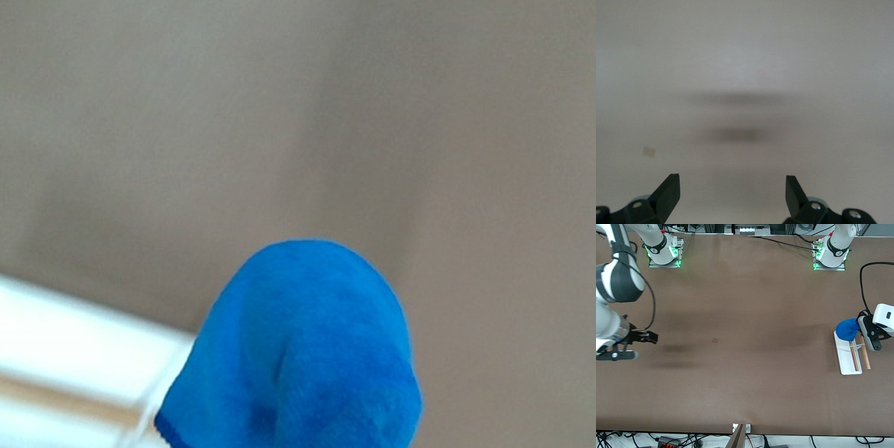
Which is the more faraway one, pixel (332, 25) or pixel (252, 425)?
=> pixel (332, 25)
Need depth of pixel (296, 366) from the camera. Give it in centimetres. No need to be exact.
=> 13
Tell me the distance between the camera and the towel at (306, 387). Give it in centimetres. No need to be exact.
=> 12
